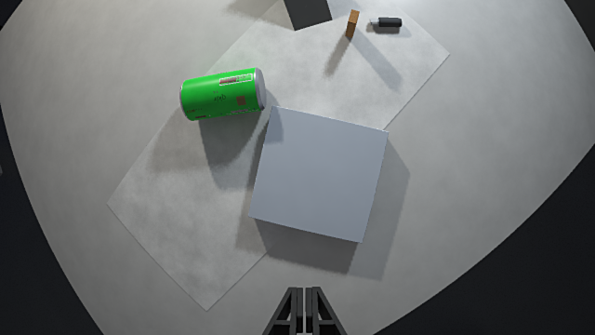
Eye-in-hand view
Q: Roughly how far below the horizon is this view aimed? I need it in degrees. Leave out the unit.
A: 86
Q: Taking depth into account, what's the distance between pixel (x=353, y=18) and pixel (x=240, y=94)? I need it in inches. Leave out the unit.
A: 7.9
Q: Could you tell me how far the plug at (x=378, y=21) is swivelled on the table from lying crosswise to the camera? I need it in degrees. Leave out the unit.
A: 2
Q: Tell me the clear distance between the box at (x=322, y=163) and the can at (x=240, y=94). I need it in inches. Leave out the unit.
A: 0.4
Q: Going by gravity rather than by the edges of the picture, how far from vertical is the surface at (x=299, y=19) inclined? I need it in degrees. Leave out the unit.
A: 60
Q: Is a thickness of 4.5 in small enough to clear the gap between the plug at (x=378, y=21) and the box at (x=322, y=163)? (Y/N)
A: Y
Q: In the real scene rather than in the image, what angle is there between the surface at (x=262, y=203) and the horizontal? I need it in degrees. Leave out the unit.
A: 0
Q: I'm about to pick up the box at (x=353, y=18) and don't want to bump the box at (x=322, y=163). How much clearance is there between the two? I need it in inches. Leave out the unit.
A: 5.6
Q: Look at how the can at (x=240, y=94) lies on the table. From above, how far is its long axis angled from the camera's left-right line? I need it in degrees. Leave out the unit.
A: 6
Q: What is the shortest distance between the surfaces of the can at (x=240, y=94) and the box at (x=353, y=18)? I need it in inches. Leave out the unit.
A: 5.8
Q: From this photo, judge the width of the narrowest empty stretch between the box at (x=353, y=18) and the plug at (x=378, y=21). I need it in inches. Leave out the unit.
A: 0.9
